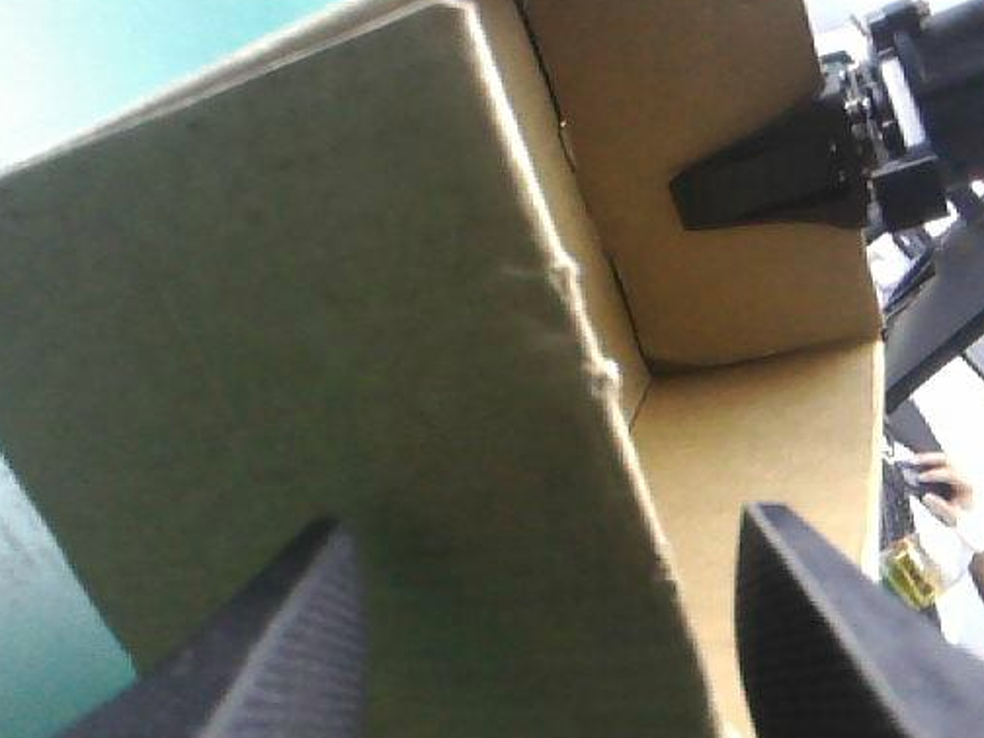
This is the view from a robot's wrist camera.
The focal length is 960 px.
remaining stroke from the fingertips to the tray at (369,338):
0.7 cm.
wrist cam up-down from the tool axis to the tray at (369,338):
3.0 cm up.
the tray at (369,338) side relative to gripper (left/right):
Left.
